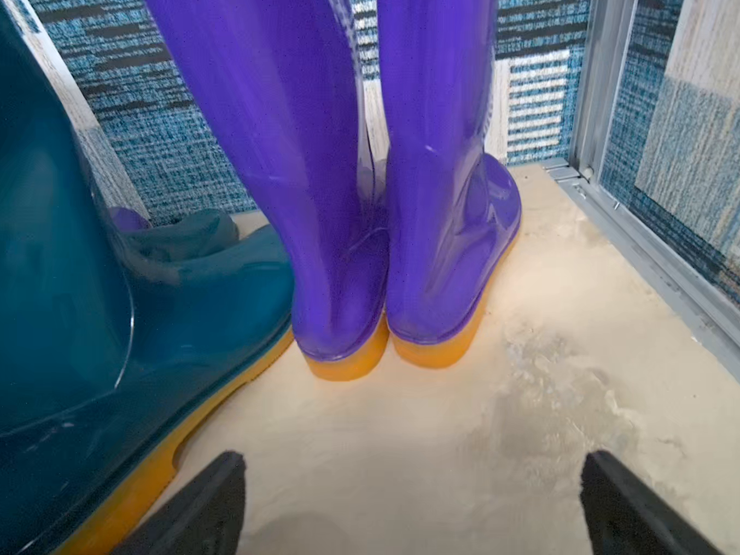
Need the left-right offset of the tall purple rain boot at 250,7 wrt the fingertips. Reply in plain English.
About 49 mm left, I think.
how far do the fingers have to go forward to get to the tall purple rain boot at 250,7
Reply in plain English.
About 65 mm, forward only.
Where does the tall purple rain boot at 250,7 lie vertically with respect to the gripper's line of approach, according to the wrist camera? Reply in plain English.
103 mm up relative to the gripper axis.
